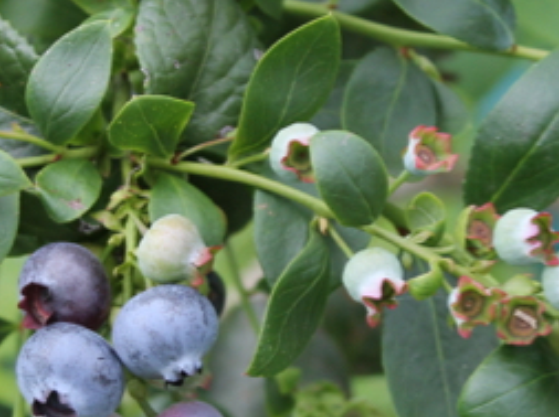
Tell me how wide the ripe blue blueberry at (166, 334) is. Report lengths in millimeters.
Approx. 13 millimetres
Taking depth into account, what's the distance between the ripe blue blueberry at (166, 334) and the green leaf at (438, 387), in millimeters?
Approx. 49 millimetres
